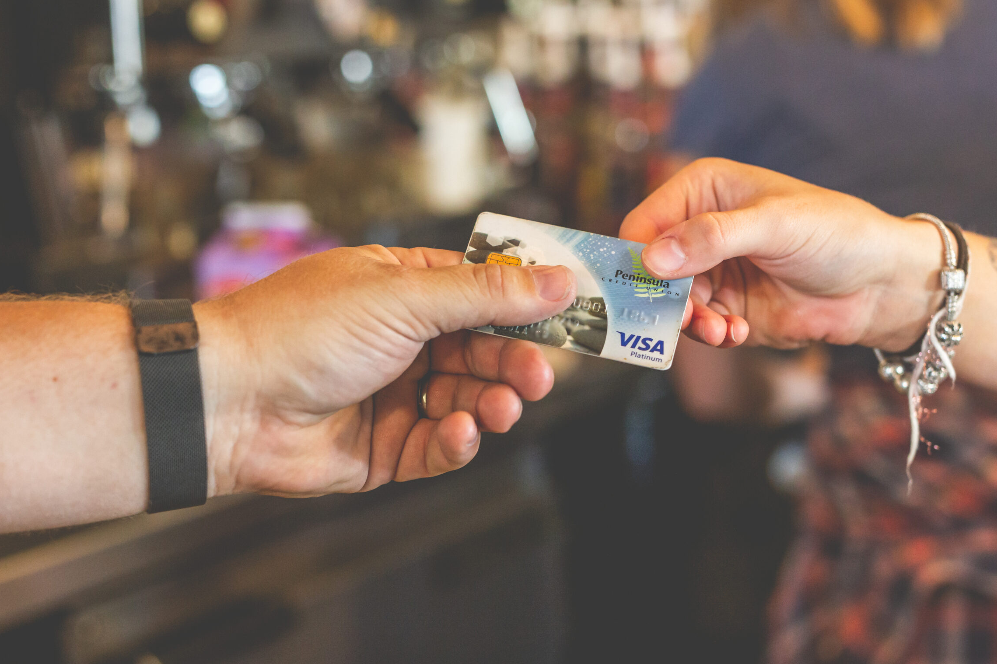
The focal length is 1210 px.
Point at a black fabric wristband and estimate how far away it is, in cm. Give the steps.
Pixel: (172, 403)
Edges: (163, 302), (181, 505)
Size in the image = √((181 − 163)² + (505 − 302)²) = 204 px
True size ≈ 7.6 cm
Distance = focal length × true size / size in the image = 1210 × 7.6 / 204 = 45.1 cm
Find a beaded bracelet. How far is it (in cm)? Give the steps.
Pixel: (935, 340)
Edges: (910, 490), (957, 226)
Size in the image = √((957 − 910)² + (490 − 226)²) = 268 px
True size ≈ 11.2 cm
Distance = focal length × true size / size in the image = 1210 × 11.2 / 268 = 50.6 cm
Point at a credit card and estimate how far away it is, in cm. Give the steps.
Pixel: (602, 297)
Edges: (474, 228), (678, 340)
Size in the image = √((678 − 474)² + (340 − 228)²) = 233 px
True size ≈ 9.0 cm
Distance = focal length × true size / size in the image = 1210 × 9.0 / 233 = 46.7 cm
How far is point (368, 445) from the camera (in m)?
0.51
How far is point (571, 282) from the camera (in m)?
0.45
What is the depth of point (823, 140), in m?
0.66
